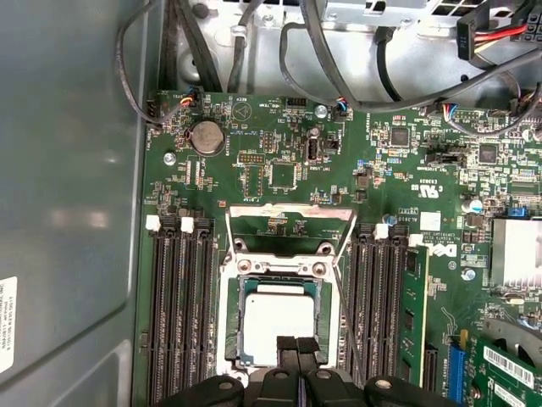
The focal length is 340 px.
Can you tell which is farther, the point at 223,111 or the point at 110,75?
the point at 223,111

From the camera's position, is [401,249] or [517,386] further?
[401,249]

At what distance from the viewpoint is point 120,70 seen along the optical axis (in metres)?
0.172

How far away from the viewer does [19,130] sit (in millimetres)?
108

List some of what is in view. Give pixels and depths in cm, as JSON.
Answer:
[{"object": "cpu cover", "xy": [292, 210], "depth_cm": 21.1}]

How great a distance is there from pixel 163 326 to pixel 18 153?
0.137m

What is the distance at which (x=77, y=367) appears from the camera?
15.1 centimetres

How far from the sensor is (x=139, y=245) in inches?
8.30

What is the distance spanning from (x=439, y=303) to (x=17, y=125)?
9.26 inches

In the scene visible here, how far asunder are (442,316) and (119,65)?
0.240 metres

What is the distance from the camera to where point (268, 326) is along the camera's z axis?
20.4cm

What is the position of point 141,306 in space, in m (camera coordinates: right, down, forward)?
(-0.082, 0.062, 0.211)

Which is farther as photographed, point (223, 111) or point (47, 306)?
point (223, 111)

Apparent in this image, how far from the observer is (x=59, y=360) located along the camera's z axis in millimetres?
137

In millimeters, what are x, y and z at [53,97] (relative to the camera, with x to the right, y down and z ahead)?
(-82, -41, 125)

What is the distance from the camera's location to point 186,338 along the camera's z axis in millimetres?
209

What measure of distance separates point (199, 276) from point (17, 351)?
0.347ft

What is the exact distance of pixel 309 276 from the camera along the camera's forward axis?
8.20 inches
